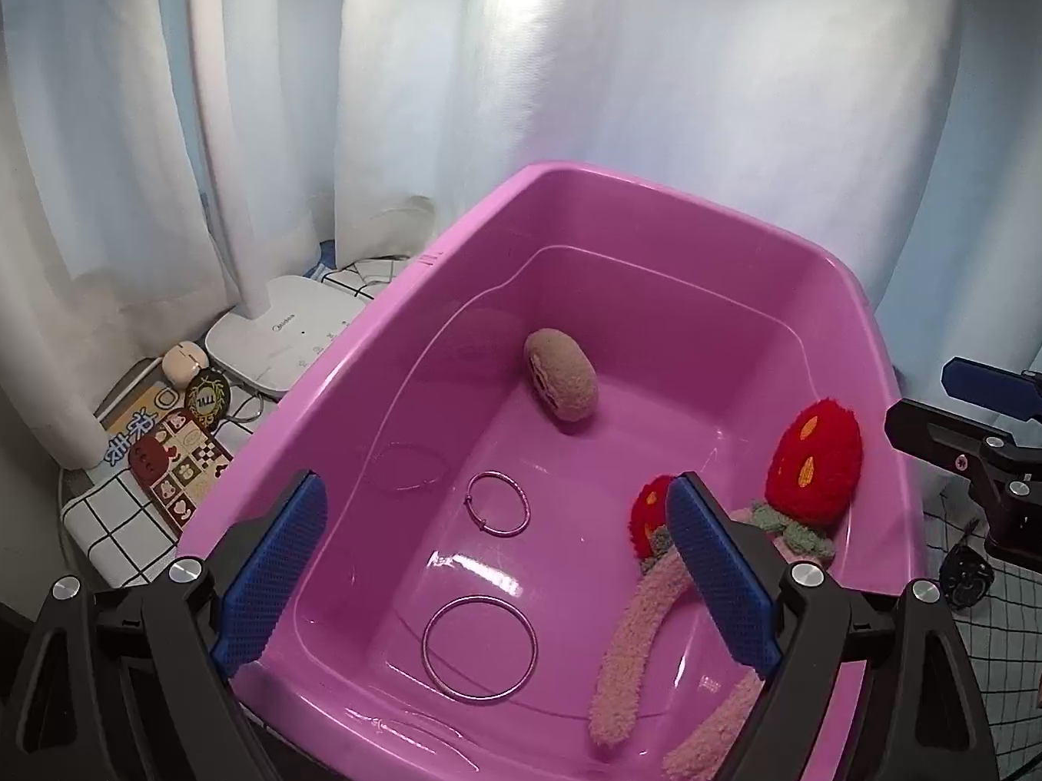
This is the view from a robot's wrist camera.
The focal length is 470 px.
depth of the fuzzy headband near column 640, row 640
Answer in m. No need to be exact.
0.25m.
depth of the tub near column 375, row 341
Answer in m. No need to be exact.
0.18m.
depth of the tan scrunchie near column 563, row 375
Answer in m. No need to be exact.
0.36m.
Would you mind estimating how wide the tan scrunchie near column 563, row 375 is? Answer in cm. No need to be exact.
5cm.
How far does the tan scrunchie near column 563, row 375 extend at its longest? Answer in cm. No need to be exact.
8cm.
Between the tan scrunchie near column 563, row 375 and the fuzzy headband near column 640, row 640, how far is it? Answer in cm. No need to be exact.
20cm.
